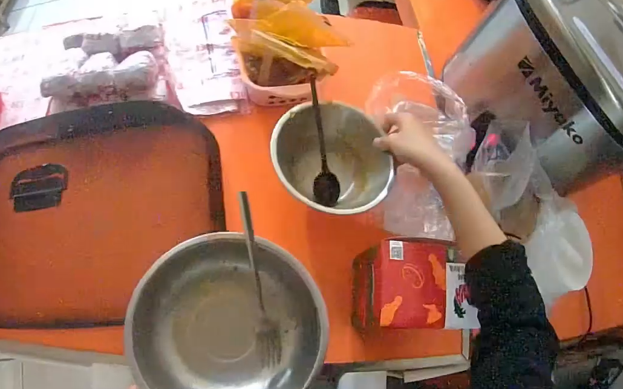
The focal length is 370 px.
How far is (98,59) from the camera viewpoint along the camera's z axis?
50.3cm

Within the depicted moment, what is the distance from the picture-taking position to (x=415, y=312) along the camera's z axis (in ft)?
1.450

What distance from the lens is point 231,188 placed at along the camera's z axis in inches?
23.02

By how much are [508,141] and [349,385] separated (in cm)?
43.8

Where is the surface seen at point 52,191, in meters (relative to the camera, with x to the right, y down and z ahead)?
(-0.314, -0.013, 0.377)

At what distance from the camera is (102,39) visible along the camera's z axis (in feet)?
1.689

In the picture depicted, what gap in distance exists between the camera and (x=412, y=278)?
0.455 m

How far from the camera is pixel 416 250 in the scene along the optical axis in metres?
0.469

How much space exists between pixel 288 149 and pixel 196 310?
259mm

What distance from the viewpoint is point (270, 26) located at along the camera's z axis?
1.620 feet

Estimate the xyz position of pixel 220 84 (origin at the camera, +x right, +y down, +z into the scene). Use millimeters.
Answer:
(-152, -195, 614)

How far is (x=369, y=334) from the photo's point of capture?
0.506 m

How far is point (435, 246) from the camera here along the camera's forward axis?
47.8cm

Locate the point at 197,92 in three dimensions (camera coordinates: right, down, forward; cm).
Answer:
(-18.8, -17.8, 59.9)
